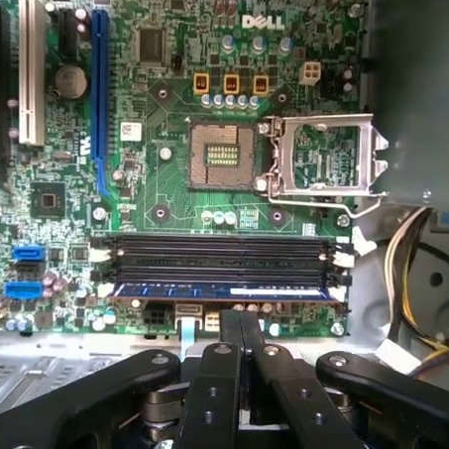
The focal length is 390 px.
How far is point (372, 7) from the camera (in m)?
0.24
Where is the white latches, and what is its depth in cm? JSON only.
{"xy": [345, 259], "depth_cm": 23.8}
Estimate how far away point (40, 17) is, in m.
0.23
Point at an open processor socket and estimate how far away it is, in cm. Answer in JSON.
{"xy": [219, 154], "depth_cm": 24.7}
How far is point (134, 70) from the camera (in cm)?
24.3
